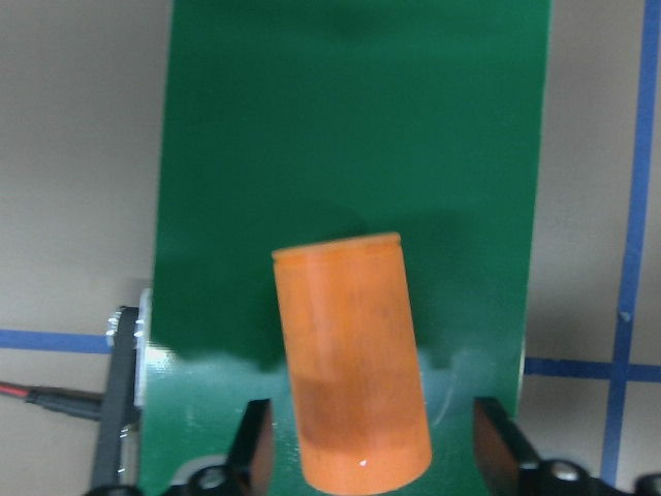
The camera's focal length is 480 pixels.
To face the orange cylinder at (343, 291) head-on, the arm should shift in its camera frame up.
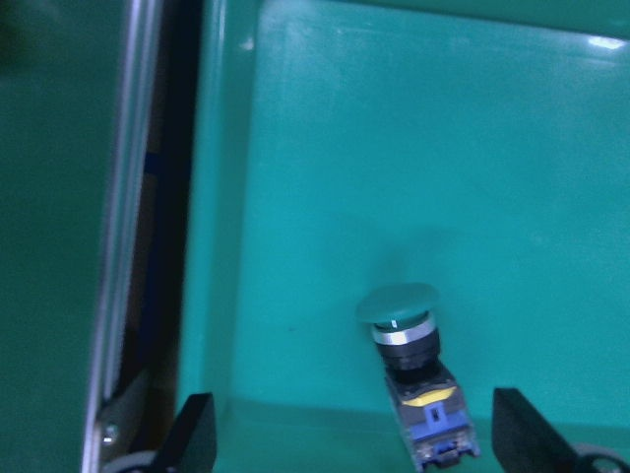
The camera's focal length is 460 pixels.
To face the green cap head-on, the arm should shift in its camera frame up.
